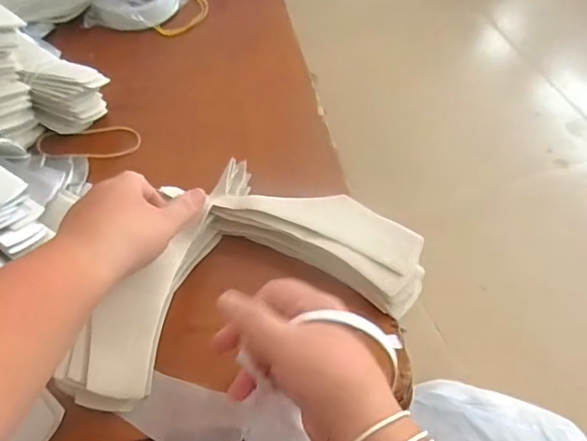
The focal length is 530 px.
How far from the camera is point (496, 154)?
125.6cm

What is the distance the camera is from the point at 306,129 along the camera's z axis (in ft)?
1.84

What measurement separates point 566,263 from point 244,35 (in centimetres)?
80.9

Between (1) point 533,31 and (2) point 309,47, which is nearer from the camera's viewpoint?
(2) point 309,47

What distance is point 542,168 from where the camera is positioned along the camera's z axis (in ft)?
3.79

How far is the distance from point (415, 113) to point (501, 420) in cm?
101.5

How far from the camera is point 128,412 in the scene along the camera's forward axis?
0.38 meters

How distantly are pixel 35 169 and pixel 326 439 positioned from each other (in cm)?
38.1

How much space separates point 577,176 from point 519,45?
1.16m

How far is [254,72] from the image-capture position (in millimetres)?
616

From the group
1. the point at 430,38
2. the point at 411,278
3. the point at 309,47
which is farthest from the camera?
the point at 430,38

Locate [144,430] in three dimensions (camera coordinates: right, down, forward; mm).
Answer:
(-108, 151, 372)

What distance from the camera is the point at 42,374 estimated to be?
299 millimetres

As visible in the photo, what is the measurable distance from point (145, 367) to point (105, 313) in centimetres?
5.2

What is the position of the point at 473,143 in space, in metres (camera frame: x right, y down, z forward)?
(0.433, -0.185, 1.323)

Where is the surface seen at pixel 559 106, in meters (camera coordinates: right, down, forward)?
(0.595, -0.254, 1.242)

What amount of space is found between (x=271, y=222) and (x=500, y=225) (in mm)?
793

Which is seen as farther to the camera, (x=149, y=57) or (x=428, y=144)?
(x=428, y=144)

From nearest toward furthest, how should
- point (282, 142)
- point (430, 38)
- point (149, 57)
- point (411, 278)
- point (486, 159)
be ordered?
point (411, 278) < point (282, 142) < point (149, 57) < point (486, 159) < point (430, 38)

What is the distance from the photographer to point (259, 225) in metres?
0.46

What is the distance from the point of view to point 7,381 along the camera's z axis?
27.0cm

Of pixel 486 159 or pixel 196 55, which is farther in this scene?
pixel 486 159

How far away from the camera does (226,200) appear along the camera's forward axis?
0.46 meters
